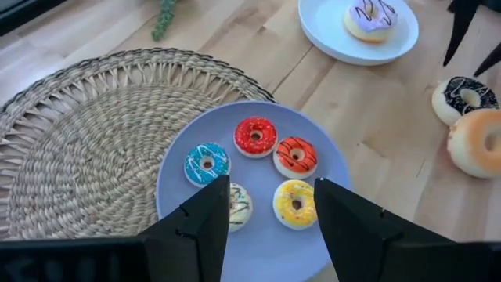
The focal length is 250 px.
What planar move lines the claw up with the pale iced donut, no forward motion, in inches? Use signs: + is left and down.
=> -7.2, -4.4
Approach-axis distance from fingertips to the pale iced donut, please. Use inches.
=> 13.8
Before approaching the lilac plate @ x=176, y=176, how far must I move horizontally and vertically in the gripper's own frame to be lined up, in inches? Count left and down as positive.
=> 3.6, 2.7
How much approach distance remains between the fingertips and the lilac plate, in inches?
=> 5.6
